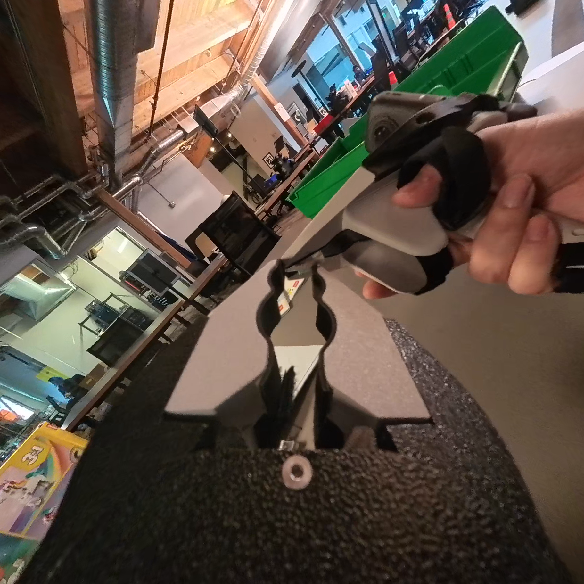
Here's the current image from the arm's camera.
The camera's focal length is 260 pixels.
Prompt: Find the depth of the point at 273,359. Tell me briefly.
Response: The camera is 7.8 centimetres from the point at 273,359.

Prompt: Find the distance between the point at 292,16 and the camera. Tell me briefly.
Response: I'd say 497.5 centimetres.

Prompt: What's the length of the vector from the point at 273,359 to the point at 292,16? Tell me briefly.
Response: Straight line: 723.6 centimetres.

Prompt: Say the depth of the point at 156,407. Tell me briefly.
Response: 6.5 centimetres, roughly.

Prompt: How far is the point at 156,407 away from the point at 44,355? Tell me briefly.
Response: Looks like 682.2 centimetres.

